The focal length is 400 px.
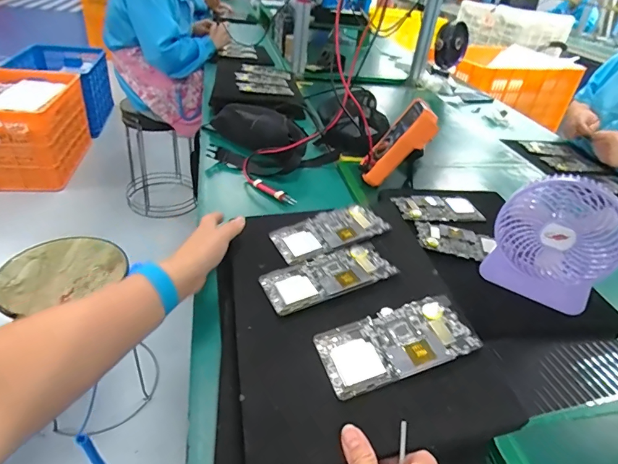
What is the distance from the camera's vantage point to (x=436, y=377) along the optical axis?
0.38 m

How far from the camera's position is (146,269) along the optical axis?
449 mm

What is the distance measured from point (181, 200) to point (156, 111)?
648 mm

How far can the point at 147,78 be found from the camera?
5.075ft

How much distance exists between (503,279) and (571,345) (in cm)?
11.8

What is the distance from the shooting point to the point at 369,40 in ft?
5.92

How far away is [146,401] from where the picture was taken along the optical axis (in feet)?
3.75

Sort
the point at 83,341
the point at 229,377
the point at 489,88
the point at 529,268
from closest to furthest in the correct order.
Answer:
1. the point at 83,341
2. the point at 229,377
3. the point at 529,268
4. the point at 489,88

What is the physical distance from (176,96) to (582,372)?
1515mm

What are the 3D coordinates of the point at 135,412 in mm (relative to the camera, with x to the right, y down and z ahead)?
(-480, 497, 1117)

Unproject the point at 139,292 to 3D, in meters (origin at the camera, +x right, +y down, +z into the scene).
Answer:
(-0.170, 0.061, 0.408)

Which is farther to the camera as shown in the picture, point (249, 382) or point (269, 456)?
point (249, 382)

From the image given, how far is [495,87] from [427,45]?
1.631 ft

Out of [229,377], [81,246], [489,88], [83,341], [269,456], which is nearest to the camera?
[269,456]

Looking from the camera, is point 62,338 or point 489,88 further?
point 489,88

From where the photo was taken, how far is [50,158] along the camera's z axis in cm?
188.4

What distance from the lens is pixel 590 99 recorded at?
3.660 feet

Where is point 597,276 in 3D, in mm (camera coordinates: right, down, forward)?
(353, 55, 494)

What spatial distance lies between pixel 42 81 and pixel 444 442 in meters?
2.82

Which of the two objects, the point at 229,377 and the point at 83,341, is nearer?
the point at 83,341

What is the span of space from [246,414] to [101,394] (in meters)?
0.89

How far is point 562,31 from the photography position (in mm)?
2327

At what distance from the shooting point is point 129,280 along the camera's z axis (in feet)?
1.38
